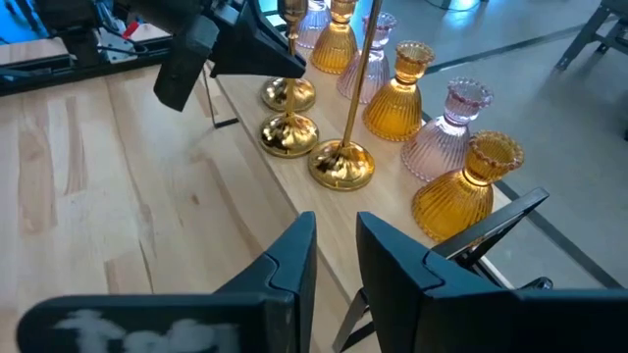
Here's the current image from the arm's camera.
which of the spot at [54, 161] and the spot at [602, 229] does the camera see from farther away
the spot at [602, 229]

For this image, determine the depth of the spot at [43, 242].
roughly 39.9 cm

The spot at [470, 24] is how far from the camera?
roughly 280.0 cm

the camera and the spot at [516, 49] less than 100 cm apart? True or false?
false

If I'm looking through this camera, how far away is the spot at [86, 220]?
roughly 42.4 cm

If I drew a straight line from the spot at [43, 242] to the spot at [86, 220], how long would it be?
roughly 5.2 cm

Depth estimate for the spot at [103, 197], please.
roughly 44.8 cm

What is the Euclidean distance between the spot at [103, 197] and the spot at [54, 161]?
roughly 11.7 cm

